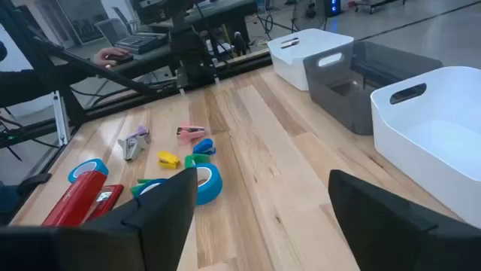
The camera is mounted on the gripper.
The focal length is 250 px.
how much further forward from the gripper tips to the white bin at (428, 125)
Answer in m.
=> about 0.25 m
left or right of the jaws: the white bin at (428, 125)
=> right
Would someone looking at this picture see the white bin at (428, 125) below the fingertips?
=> no
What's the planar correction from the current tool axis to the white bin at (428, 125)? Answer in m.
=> 0.27 m to the right, then 0.05 m down
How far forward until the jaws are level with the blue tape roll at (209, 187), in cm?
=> about 19 cm
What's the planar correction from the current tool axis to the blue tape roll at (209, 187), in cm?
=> 5 cm to the left, then 13 cm down
